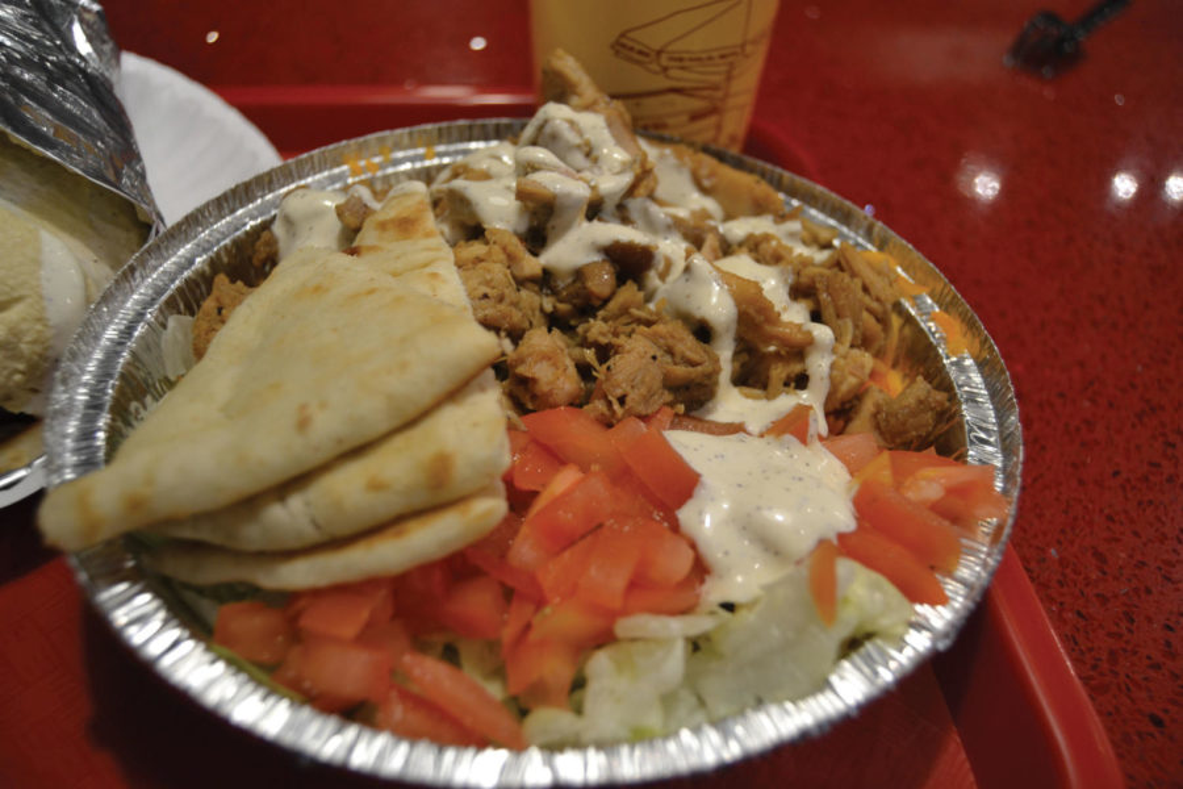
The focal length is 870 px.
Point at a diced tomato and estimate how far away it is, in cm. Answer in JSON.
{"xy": [463, 698], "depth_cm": 15.2}
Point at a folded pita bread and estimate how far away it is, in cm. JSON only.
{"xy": [292, 382], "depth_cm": 16.0}
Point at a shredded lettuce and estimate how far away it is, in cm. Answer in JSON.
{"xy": [720, 662], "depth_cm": 16.2}
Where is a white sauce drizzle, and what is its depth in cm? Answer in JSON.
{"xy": [759, 508], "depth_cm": 17.1}
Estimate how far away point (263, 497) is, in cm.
15.3
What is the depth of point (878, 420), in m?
0.216
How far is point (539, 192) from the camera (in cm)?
22.0
